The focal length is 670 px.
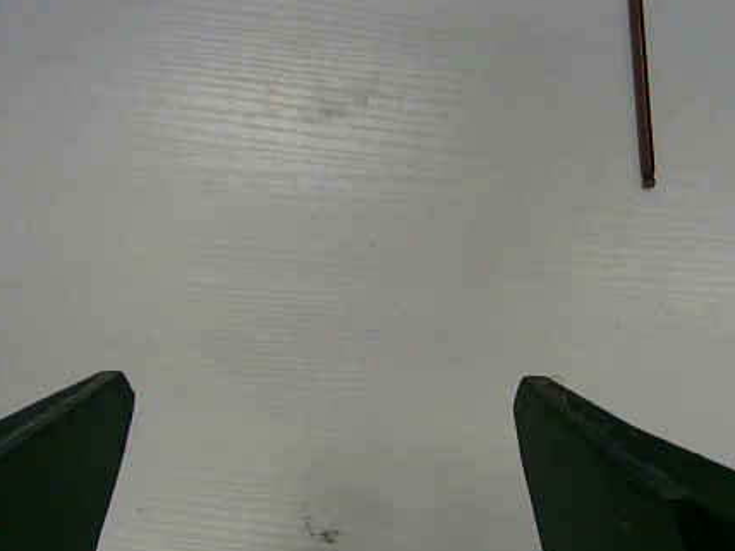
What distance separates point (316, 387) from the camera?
0.29 metres

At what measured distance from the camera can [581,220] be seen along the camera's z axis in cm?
29.4

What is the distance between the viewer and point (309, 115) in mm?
294

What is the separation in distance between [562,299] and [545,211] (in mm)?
39

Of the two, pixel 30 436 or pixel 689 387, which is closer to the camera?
pixel 30 436

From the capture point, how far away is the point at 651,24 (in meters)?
0.30

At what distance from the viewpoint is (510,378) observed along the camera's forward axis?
0.958 ft

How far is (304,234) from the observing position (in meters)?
0.29

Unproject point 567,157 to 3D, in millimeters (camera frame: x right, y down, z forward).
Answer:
(86, -51, 295)

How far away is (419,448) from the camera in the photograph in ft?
0.95

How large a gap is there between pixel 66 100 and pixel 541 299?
225 millimetres

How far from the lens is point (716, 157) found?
0.30 meters

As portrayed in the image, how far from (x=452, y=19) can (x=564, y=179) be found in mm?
84

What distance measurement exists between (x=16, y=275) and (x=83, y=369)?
0.168ft

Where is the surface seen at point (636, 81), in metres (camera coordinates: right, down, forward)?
(0.115, -0.083, 0.295)

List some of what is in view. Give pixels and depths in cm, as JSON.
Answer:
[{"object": "worktop", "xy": [234, 148], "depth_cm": 29.4}, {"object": "short loose key", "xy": [639, 45], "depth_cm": 29.5}]

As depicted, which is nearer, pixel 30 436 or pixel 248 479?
pixel 30 436
